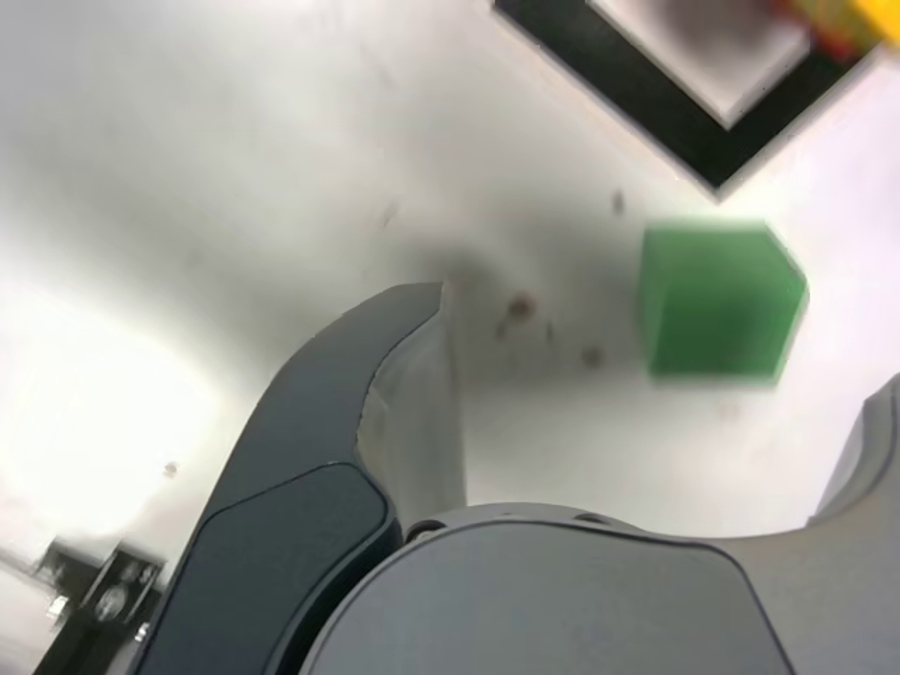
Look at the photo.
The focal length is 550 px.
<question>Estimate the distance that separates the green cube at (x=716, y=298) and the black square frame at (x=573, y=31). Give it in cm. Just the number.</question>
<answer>8.9</answer>
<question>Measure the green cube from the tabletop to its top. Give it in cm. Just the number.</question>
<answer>4.2</answer>
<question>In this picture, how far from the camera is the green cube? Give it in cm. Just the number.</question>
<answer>16.3</answer>
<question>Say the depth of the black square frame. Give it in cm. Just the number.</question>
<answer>15.9</answer>
